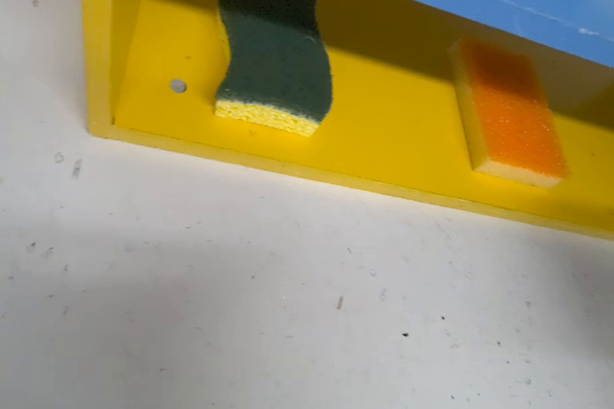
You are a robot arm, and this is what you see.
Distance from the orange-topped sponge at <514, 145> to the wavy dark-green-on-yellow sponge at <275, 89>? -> 0.180 meters
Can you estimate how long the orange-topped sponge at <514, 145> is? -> 0.114 meters
